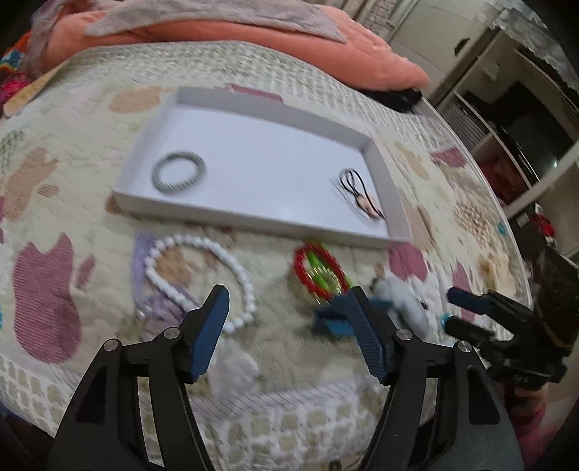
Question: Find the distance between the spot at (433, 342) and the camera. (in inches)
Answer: 9 in.

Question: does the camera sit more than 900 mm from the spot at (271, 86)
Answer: No.

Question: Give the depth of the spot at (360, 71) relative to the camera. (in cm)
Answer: 50 cm.

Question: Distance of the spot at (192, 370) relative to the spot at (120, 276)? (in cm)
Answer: 14 cm.

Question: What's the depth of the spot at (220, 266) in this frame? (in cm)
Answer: 19 cm.

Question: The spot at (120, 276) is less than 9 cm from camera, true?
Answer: No.

